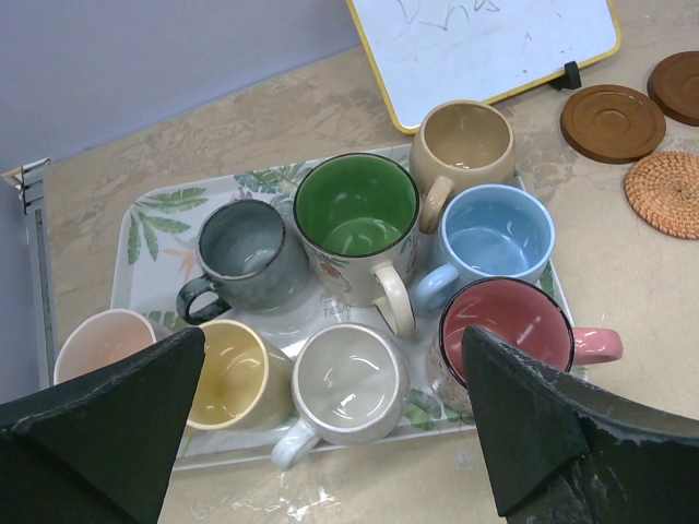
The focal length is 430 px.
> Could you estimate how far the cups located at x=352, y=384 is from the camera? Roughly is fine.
Approximately 38 cm.
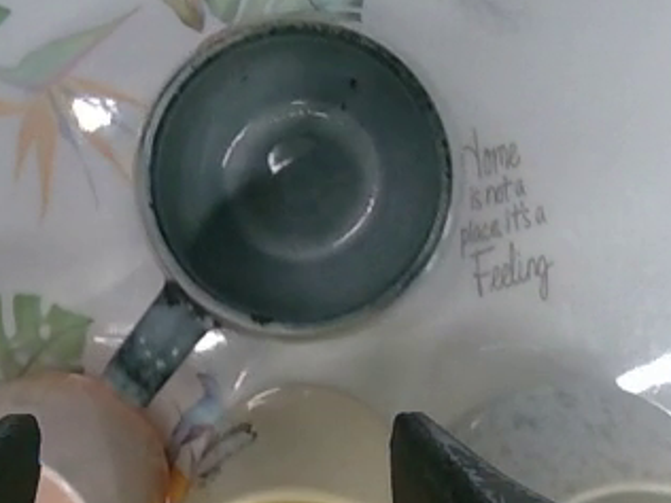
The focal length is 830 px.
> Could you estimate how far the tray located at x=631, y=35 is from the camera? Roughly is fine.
Approximately 30 cm.
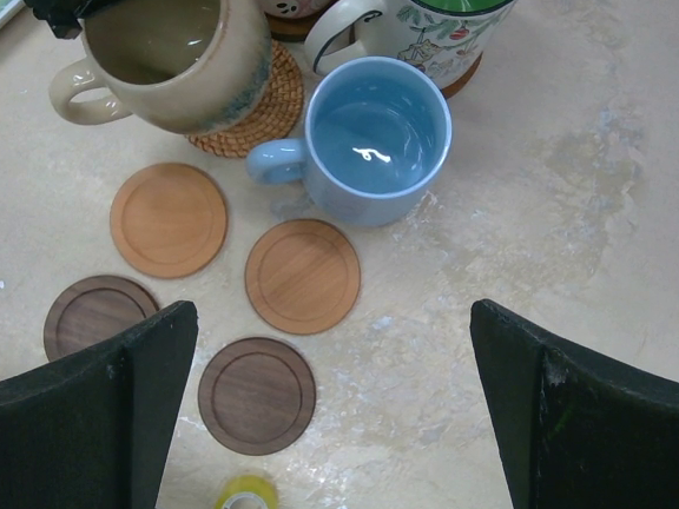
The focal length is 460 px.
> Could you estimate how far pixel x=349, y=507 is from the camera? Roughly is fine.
Approximately 36 cm.
